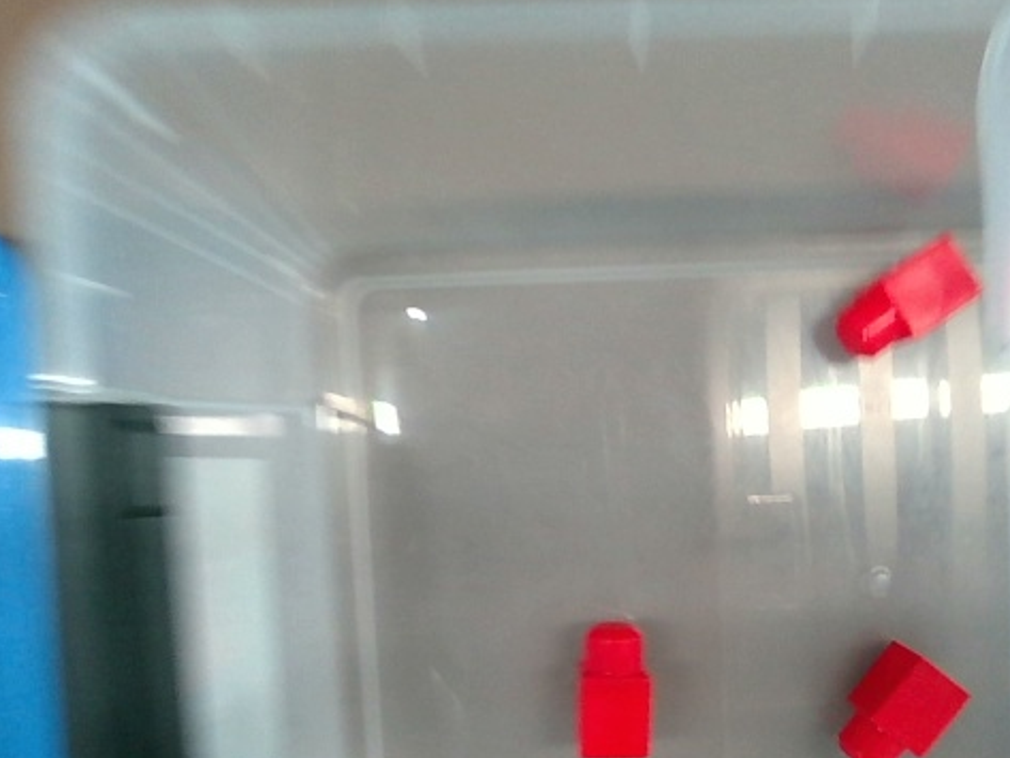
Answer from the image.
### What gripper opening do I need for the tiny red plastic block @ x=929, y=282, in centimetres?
3.1 centimetres or so.

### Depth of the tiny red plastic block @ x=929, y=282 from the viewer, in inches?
That's 13.8 inches.

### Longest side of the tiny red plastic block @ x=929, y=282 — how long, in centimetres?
Roughly 6.0 centimetres at its longest.

